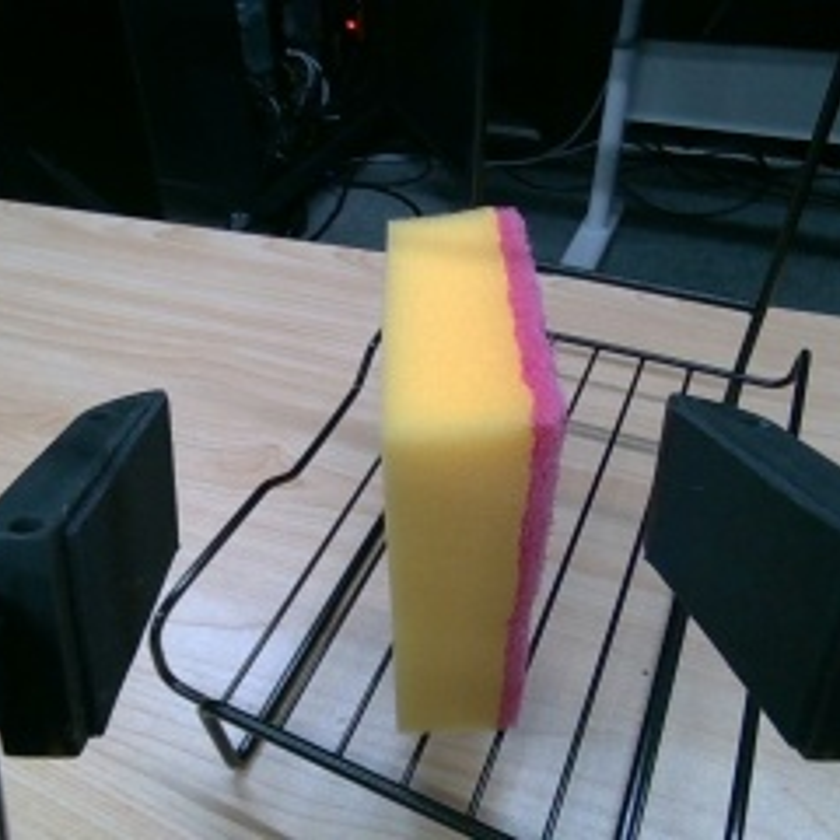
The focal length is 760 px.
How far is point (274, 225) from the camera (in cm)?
166.8
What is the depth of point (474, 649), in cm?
16.3
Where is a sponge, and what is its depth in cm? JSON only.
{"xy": [474, 404], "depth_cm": 12.3}
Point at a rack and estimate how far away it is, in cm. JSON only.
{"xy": [299, 694], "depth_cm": 24.2}
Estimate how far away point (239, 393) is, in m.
0.353
